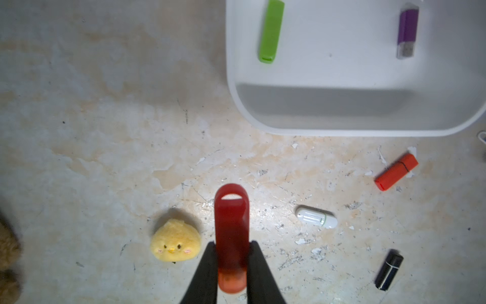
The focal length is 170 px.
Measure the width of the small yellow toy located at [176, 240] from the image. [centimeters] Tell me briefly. About 5.6 centimetres across.
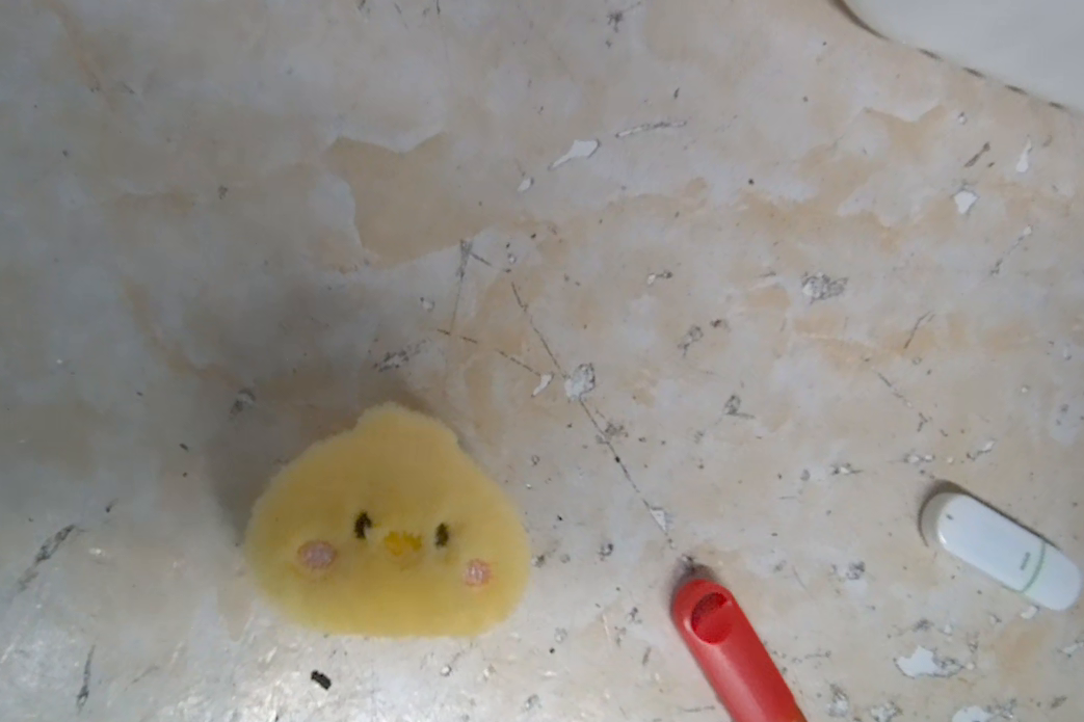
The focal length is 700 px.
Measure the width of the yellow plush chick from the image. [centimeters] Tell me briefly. About 5.1 centimetres across.
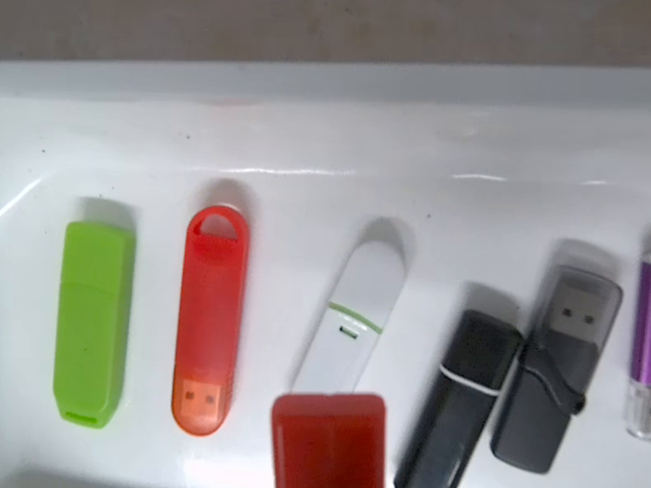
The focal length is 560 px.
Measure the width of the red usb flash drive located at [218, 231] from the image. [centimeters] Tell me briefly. About 1.8 centimetres across.
